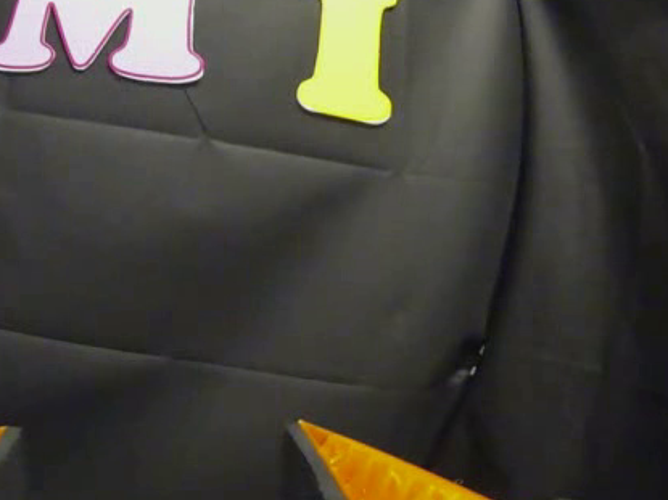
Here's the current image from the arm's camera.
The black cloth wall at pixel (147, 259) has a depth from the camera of 73 centimetres.
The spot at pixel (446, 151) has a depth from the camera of 85 centimetres.
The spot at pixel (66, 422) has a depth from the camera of 69 centimetres.
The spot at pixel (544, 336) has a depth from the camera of 81 centimetres.
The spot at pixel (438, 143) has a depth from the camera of 85 centimetres.
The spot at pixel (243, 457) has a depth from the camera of 77 centimetres.
